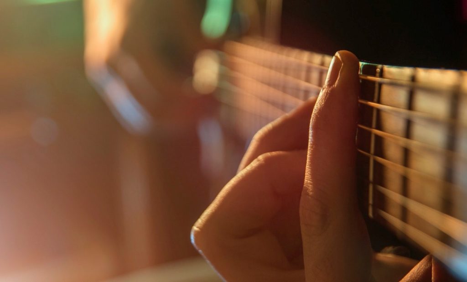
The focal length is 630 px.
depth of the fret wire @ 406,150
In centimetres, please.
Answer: 18.9 cm
